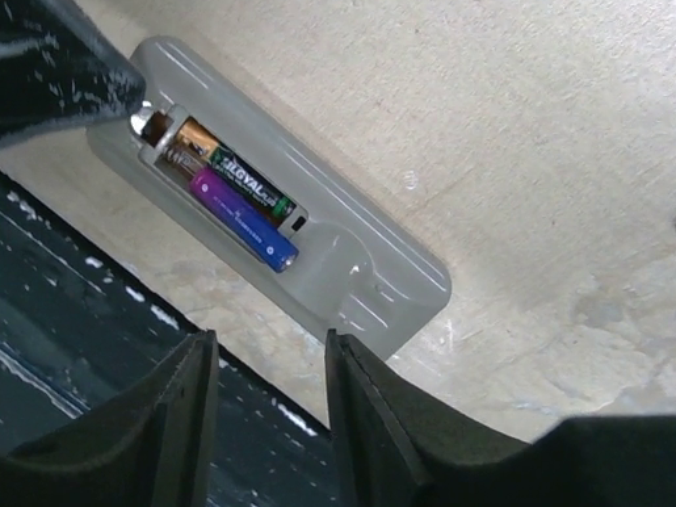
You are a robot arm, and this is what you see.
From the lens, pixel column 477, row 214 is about 20cm away.
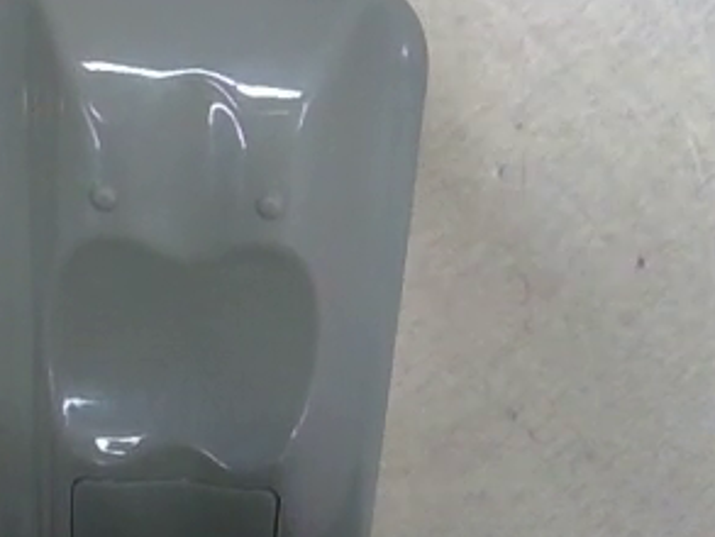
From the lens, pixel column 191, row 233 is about 11cm away.
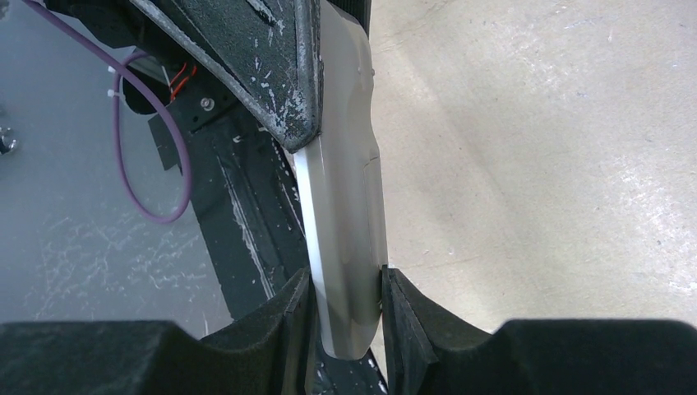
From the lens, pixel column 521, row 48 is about 28cm away.
